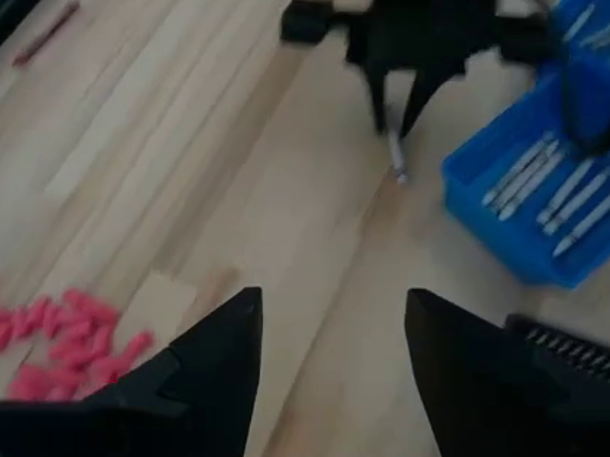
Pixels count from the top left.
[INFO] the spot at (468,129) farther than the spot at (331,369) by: 68 mm
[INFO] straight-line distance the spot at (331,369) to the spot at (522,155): 226 mm
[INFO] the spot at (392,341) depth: 335 mm
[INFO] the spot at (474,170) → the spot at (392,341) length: 144 mm
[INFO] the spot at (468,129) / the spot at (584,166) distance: 93 mm
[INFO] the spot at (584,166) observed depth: 372 mm
